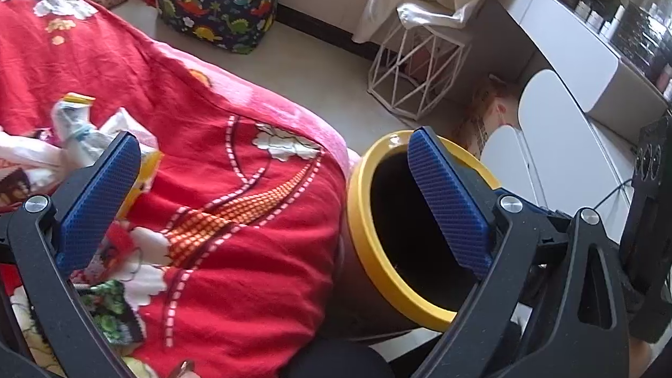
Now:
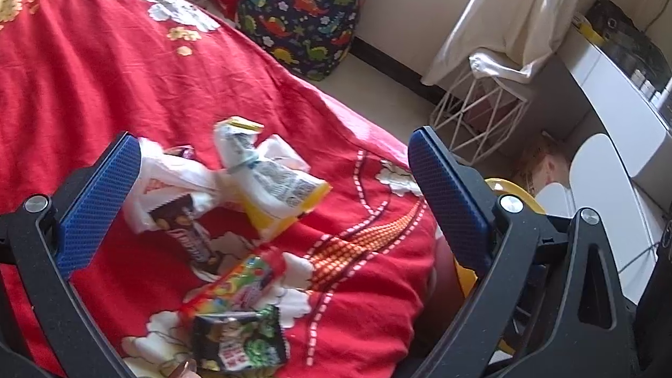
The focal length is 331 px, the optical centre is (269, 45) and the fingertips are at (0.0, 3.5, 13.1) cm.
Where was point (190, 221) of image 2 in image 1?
[26, 195]
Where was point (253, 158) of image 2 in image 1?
[80, 130]
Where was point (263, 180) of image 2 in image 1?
[92, 151]
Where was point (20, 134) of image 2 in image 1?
out of view
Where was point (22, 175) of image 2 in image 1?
out of view
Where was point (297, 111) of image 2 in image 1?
[160, 82]
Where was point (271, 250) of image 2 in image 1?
[117, 225]
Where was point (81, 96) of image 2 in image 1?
out of view
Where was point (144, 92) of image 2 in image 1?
[17, 85]
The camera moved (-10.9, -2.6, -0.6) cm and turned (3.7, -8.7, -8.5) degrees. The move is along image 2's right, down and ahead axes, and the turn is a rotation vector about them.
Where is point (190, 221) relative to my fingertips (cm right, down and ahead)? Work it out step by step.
Match in image 1: (26, 195)
Lens distortion: too large to triangulate
Estimated depth ≈ 19.5 cm
Right of the camera ≈ -5.3 cm
Down from the camera ≈ 11.9 cm
Offset = (right, down, depth) - fingertips = (-5.3, 11.9, 19.5) - (0.0, 3.5, 13.1) = (-5.3, 8.4, 6.4) cm
If I closed now, would that point be between the fingertips? no
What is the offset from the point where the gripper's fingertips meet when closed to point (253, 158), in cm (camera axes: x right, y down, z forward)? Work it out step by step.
Match in image 1: (80, 130)
Lens distortion: too large to triangulate
Estimated depth ≈ 24.4 cm
Right of the camera ≈ -1.3 cm
Down from the camera ≈ 8.7 cm
Offset = (right, down, depth) - fingertips = (-1.3, 8.7, 24.4) - (0.0, 3.5, 13.1) = (-1.3, 5.2, 11.3) cm
If I closed now, would that point be between the fingertips? no
